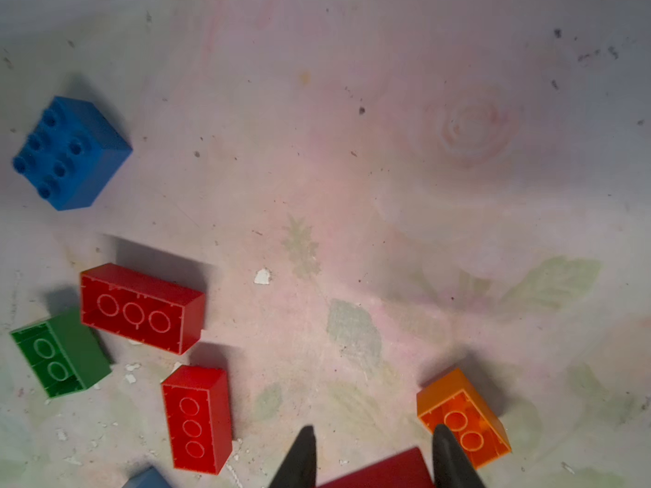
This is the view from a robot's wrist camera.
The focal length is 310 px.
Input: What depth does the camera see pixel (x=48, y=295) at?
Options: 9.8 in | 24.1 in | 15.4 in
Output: 9.8 in
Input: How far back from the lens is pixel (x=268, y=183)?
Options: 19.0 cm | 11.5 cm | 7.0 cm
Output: 19.0 cm
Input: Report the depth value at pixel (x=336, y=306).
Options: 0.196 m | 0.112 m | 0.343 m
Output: 0.196 m
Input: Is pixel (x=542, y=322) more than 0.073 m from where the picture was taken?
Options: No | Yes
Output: Yes
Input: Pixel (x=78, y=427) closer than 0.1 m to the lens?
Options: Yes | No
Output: No
